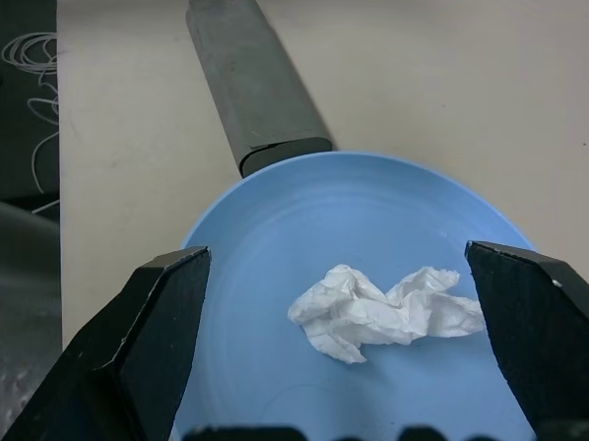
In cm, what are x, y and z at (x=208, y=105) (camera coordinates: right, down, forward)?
(-5.7, -7.6, 25.6)

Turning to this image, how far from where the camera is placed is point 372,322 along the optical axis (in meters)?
0.161

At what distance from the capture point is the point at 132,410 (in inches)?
2.37

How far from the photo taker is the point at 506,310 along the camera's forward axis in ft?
0.276

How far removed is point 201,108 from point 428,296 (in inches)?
7.17

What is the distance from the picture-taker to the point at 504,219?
20.3 centimetres

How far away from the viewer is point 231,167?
0.762 feet

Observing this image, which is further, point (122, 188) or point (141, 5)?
point (141, 5)

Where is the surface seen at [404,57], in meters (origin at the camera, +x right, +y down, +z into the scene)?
(0.085, -0.126, 0.300)

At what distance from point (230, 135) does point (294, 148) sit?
0.040m

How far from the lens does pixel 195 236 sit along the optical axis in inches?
6.90

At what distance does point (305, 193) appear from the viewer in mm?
212

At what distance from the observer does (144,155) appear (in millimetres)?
231

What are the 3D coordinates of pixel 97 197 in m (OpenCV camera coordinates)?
(-0.109, -0.013, 0.214)

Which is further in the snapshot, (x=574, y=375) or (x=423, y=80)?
(x=423, y=80)

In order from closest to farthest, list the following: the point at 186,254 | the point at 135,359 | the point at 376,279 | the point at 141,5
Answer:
the point at 135,359, the point at 186,254, the point at 376,279, the point at 141,5

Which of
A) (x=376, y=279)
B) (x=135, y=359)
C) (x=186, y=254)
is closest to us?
(x=135, y=359)

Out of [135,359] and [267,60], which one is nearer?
[135,359]

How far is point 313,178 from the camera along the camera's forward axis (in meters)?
0.214

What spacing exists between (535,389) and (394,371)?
0.337ft

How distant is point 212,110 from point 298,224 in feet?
0.344

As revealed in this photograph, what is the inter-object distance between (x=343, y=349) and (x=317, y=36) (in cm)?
23.7

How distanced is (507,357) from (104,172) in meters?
0.215
